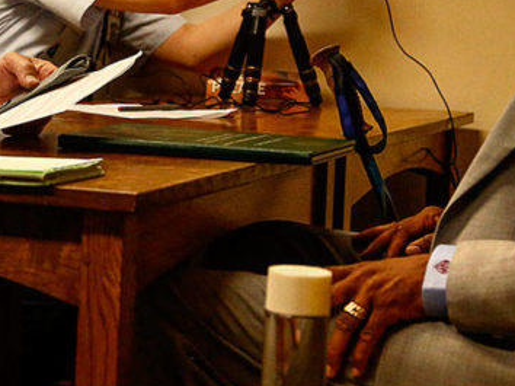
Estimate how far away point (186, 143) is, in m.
1.48
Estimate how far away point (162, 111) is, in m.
1.96
